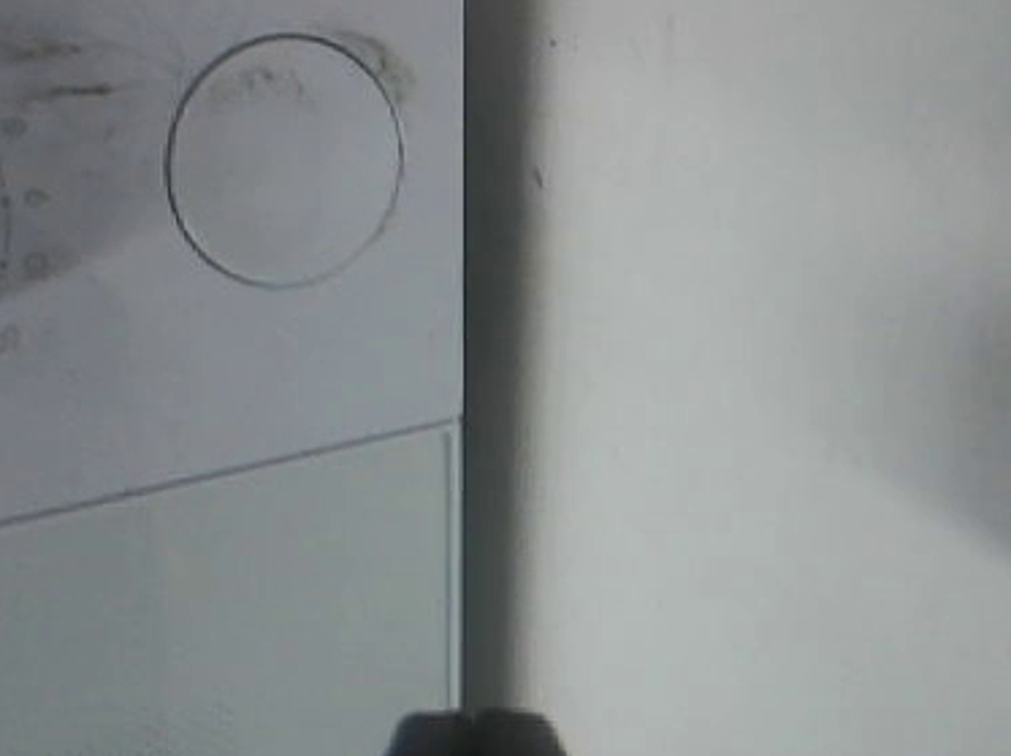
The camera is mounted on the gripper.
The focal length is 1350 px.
### If the small round button at x=288, y=153 were pushed sideways toward the image's nearest edge, would it go left or right?
Left.

### If I poke the small round button at x=288, y=153 on its left side, will it slide toward the centre of the photo?
Yes.

